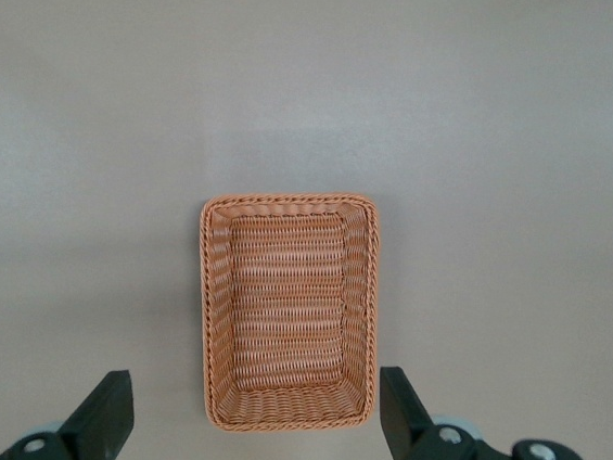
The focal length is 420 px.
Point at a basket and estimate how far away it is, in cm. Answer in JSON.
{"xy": [290, 259], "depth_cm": 63.1}
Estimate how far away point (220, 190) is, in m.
0.62
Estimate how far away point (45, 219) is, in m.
0.61
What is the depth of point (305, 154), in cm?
61.6
